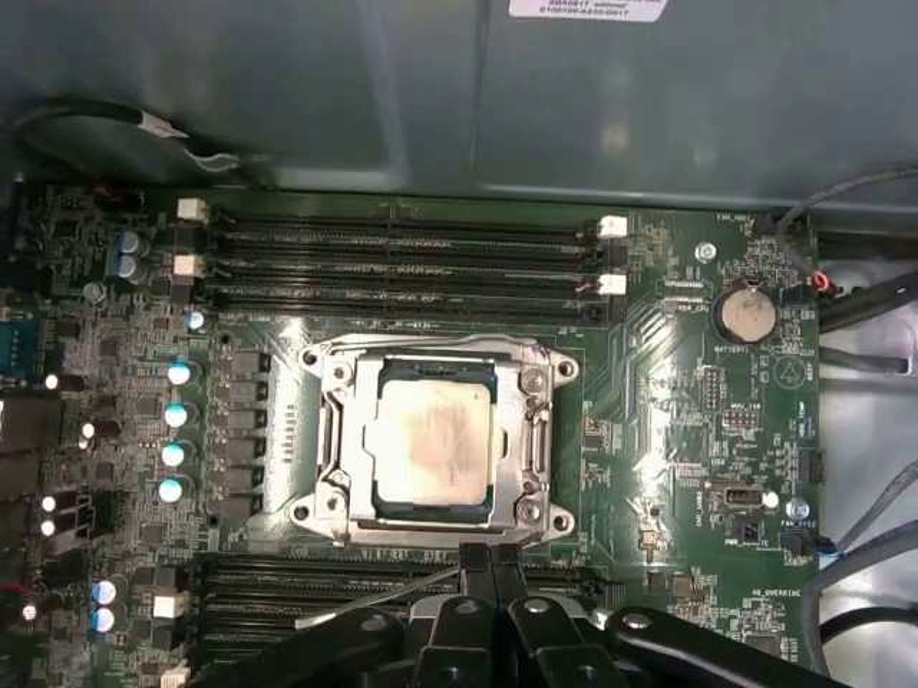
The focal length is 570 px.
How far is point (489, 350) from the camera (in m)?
0.208
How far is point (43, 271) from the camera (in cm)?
20.6
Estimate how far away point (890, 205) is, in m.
0.206
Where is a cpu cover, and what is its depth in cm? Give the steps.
Location: (538, 430)
Edges: (421, 547), (427, 337)
Span in pixels = √((427 - 421)² + (547 - 337)²) = 210 px
Real span ≈ 7.5 cm
Depth = focal length · real span / span in pixels = 570 · 7.5 / 210 = 20.4 cm
